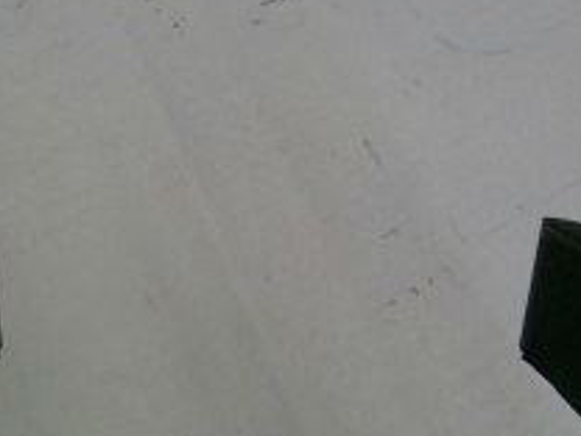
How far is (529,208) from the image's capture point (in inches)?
11.63

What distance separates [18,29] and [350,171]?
0.598ft

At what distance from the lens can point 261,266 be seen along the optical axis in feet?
0.888

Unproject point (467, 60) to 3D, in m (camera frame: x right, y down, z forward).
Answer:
(0.087, -0.079, 0.317)

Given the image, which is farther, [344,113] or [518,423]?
[344,113]

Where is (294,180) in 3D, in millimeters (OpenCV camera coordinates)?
(1, -18, 285)

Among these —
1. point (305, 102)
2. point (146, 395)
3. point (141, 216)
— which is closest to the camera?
point (146, 395)

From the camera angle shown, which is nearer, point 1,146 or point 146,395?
point 146,395

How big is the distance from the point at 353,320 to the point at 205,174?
93 mm

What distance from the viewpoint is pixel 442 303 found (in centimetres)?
27.6

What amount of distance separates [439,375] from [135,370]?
128 millimetres

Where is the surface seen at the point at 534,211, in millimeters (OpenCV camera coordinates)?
(110, -3, 295)

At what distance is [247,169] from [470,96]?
116 millimetres

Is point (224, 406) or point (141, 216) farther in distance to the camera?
point (141, 216)

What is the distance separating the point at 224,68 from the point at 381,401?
0.170 metres

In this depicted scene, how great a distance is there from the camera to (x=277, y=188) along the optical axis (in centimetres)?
28.3

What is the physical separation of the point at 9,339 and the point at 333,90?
190 millimetres

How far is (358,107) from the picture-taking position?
0.988 feet

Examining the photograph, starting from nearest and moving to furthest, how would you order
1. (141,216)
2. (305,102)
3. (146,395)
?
(146,395), (141,216), (305,102)

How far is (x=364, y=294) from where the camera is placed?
27.3 cm

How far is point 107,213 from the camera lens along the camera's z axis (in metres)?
0.269

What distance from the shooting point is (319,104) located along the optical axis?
299mm

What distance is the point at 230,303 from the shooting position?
26.4cm
